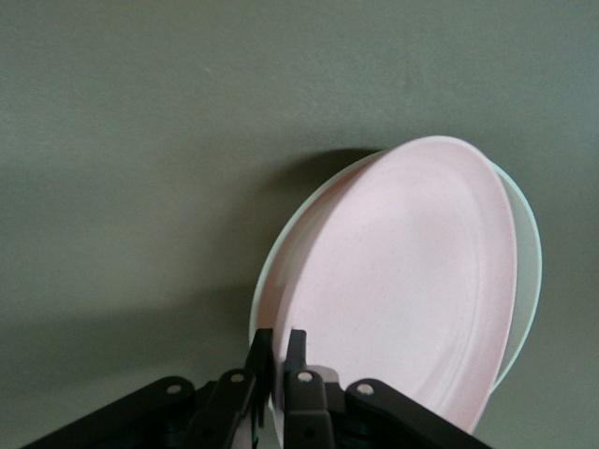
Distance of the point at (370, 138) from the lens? 208 millimeters or so.
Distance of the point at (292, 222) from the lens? 180 millimeters or so.
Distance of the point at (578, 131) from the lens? 256 millimeters or so.
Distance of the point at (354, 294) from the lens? 191 millimeters or so.
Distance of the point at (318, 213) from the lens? 164 millimeters or so.
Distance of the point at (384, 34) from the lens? 196 millimeters or so.
